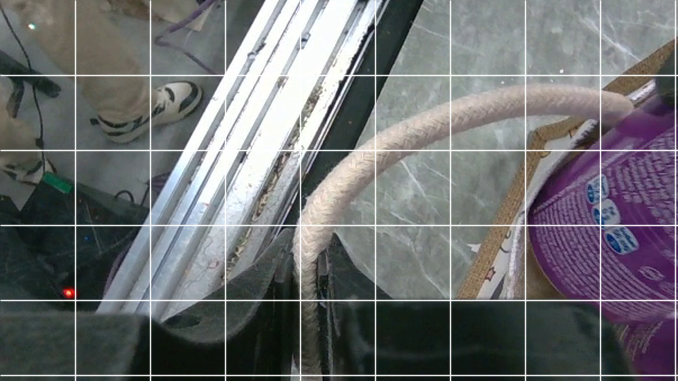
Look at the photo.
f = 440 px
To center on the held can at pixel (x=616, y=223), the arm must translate right.
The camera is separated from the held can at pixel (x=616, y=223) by 5.1 in.
